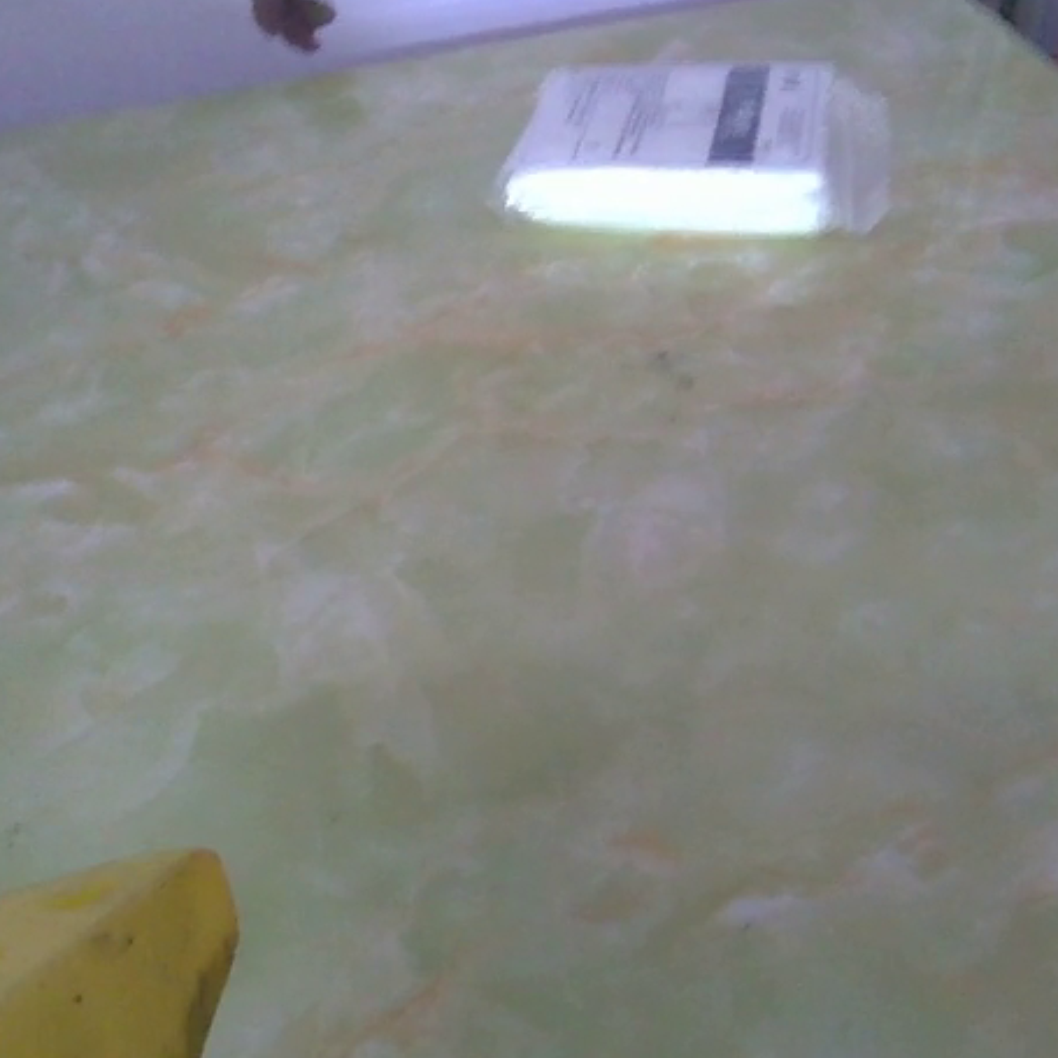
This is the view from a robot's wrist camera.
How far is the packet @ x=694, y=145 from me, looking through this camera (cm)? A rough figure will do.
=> approximately 28cm
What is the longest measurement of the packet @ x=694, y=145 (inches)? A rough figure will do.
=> approximately 5in
